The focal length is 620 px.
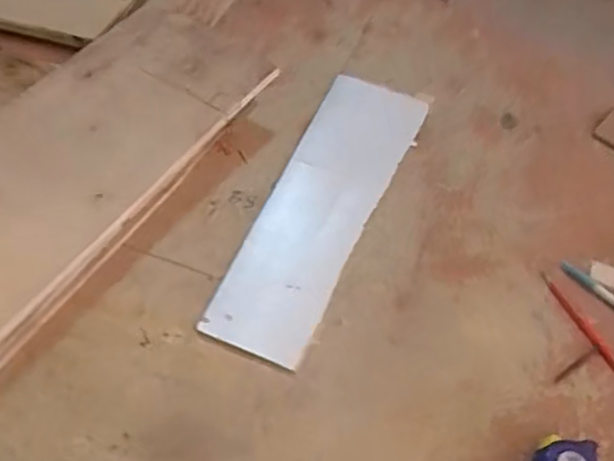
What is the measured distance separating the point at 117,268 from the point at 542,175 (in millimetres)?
522

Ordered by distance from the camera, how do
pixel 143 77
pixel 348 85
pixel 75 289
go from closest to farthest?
pixel 75 289, pixel 143 77, pixel 348 85

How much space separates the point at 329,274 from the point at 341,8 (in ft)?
1.591

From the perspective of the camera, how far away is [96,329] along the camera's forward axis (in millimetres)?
597

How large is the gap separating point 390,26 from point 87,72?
17.56 inches

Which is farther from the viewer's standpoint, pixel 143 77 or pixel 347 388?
pixel 143 77

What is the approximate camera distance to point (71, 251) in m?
0.577

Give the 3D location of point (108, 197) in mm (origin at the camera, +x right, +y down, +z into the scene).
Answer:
(-196, -33, 618)

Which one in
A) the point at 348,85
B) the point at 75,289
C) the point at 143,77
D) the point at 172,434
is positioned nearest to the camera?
the point at 172,434

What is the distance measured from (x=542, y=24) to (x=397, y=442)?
736mm

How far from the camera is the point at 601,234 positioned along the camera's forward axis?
0.722 meters

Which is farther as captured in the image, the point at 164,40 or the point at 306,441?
the point at 164,40

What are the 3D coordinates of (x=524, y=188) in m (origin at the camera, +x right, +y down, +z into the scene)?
(0.266, -0.051, 0.760)

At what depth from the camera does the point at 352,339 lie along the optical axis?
62.2 cm

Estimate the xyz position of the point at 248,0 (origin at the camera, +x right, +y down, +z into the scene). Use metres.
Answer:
(-0.090, -0.357, 0.965)

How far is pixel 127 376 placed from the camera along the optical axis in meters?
0.577

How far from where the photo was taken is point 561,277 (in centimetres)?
68.5

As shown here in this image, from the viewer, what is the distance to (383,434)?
563 mm

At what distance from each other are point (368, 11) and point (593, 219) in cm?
46.1

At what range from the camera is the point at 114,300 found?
62.1 centimetres

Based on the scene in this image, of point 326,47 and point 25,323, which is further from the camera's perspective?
point 326,47

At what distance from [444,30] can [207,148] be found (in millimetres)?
437

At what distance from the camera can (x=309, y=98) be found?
852 millimetres
